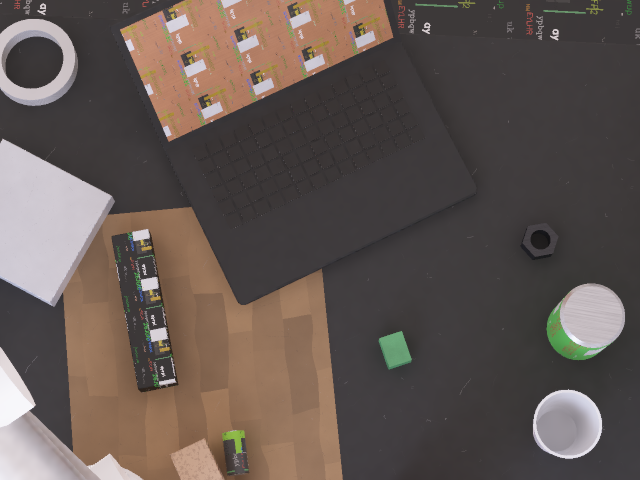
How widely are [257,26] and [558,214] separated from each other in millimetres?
430

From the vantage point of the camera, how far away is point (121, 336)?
1853 millimetres

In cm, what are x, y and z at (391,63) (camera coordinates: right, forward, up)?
(8.8, 191.4, 21.8)

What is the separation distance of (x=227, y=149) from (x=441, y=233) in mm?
280

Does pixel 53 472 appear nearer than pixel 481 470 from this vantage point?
Yes

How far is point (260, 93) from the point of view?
6.199ft

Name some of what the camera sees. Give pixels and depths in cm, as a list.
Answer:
- box (44, 222): 185.1 cm
- nut (546, 233): 186.7 cm

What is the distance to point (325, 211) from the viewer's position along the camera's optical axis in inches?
73.79

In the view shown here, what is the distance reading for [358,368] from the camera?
1847 millimetres

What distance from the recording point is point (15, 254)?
184.3cm

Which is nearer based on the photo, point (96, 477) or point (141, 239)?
point (96, 477)

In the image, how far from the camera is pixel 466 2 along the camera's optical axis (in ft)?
8.564

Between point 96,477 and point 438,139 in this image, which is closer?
point 96,477

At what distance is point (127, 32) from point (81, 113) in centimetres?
18.6

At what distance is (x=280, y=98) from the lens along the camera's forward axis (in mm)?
1904

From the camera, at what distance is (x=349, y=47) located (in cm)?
189.7

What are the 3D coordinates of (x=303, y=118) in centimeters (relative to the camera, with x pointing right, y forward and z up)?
(-2.0, 189.8, 14.9)

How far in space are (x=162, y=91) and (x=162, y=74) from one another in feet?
0.079
